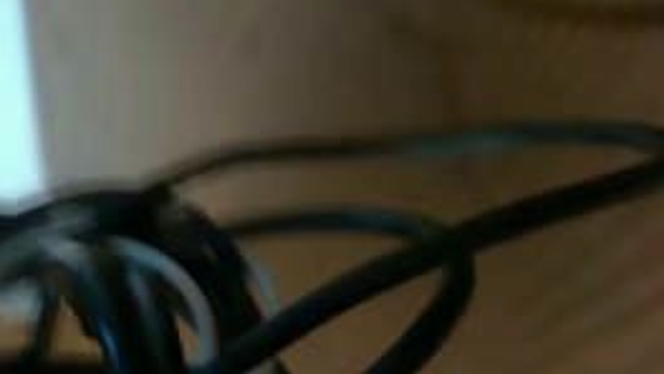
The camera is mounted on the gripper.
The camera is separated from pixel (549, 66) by 0.198 m.
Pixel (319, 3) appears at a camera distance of 0.270 m.
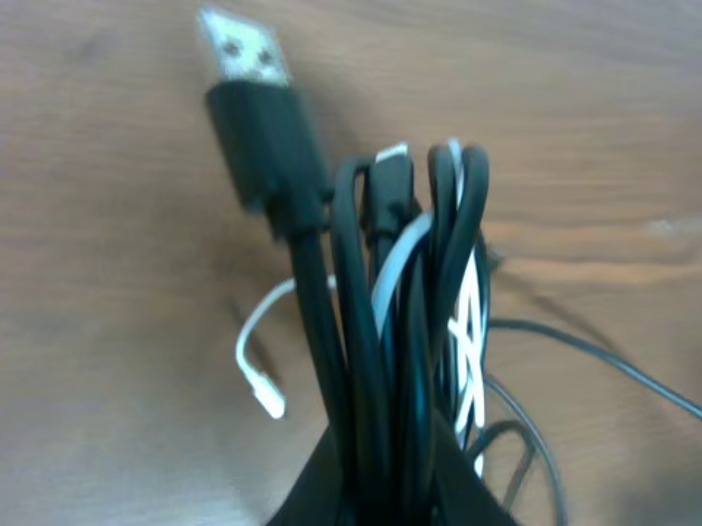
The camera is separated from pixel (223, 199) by 0.257 m.
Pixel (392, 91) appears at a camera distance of 0.303 m.
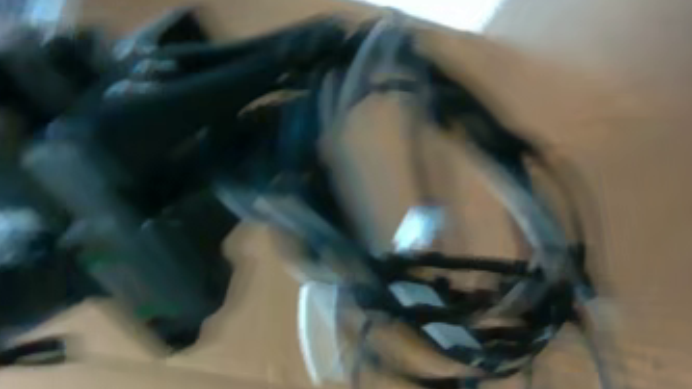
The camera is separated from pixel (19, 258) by 0.204 m.
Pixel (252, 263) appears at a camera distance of 1.013 m.
